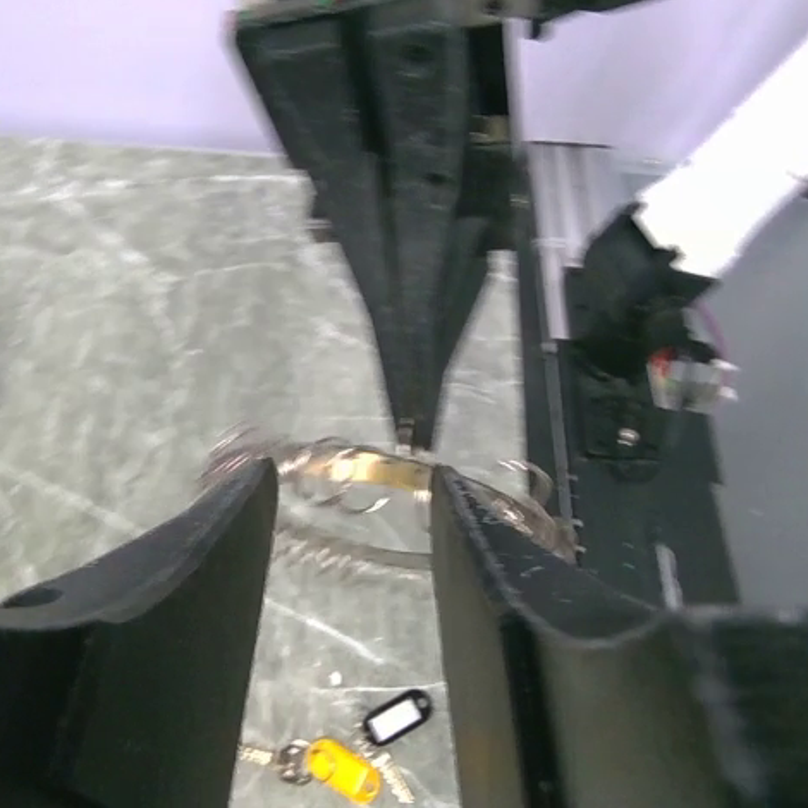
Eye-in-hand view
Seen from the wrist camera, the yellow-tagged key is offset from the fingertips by 0.8 in left.
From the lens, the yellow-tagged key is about 16.2 in away.
